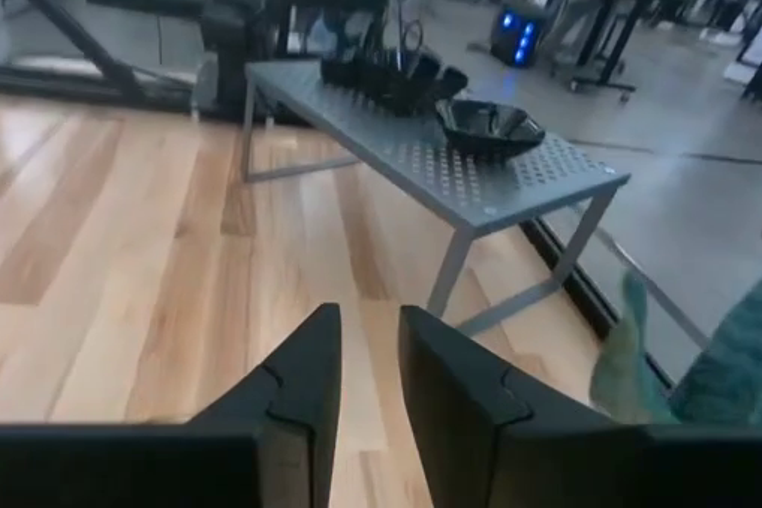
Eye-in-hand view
Operator: By how much should the gripper move forward to bring its tips level with the single dish at 488,126? In millimeters, please. Just the number.
Robot: 312
Operator: how much up/down does the arm need to go, in the gripper's own frame, to face the single dish at 488,126 straight on
In millimeters, please.
Robot: 6 up
Operator: right of the claw: the single dish at 488,126? Reply YES or NO.
Robot: YES.
